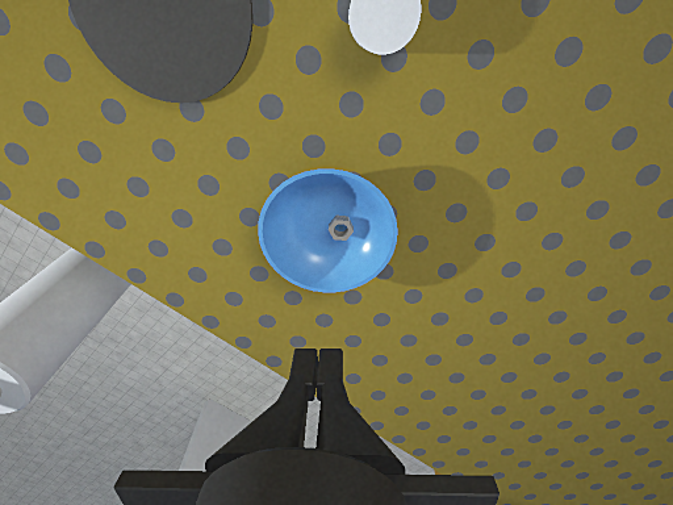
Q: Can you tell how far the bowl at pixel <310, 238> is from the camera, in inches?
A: 10.7
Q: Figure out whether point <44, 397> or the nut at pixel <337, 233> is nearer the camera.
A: nut at pixel <337, 233>
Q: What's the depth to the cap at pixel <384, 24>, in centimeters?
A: 18.4
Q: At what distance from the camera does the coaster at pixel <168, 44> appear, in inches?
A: 8.2
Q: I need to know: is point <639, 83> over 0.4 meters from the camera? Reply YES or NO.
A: NO
